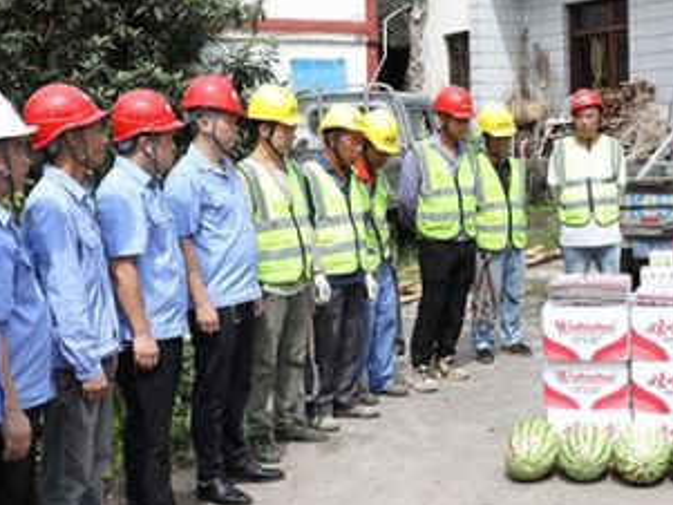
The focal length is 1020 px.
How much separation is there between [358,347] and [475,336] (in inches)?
67.7

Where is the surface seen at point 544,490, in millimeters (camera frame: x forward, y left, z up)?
(5052, -1047, -1201)

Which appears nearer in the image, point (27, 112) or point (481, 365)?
point (27, 112)

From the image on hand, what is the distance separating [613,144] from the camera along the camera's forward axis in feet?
24.5

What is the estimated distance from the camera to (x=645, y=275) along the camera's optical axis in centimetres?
570

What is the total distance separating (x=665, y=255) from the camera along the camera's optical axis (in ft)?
21.2

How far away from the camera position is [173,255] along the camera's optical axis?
460 centimetres

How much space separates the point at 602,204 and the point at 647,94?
10.4 m

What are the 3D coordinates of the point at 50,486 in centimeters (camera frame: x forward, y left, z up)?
(417, 112, -92)

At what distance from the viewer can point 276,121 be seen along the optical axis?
572 cm

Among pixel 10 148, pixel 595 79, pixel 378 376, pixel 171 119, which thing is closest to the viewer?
pixel 10 148

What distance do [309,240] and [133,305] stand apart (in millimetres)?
1722

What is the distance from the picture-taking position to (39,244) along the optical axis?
3.98m

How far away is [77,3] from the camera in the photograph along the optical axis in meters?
11.1

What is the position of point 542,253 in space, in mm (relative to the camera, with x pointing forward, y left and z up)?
(12484, -2548, -12)

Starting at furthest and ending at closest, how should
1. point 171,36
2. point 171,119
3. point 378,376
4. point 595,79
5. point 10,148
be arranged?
point 595,79 > point 171,36 > point 378,376 > point 171,119 > point 10,148

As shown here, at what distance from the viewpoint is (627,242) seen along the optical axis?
842 centimetres

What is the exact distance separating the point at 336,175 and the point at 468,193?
48.9 inches

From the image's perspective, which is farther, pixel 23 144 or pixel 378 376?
pixel 378 376

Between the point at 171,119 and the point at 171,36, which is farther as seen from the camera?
the point at 171,36

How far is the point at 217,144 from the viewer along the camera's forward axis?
5127 millimetres

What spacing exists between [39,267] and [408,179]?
3972 mm

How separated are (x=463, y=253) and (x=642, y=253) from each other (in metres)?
1.91
